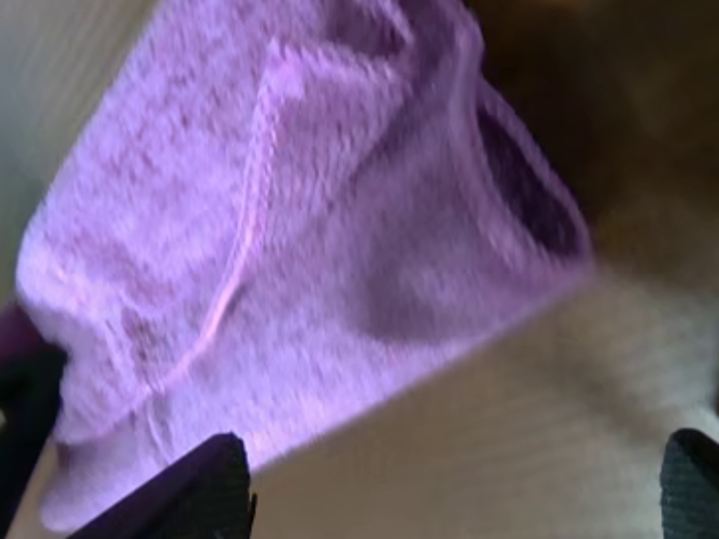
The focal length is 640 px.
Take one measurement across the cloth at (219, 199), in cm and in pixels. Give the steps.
Real size ≈ 10.8 cm
Opposite edges: (135, 47), (342, 421)
Apparent size = √((342 - 135)² + (421 - 47)²) = 427 px
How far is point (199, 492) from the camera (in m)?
0.082
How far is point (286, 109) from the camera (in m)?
0.133
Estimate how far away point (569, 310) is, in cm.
11.5
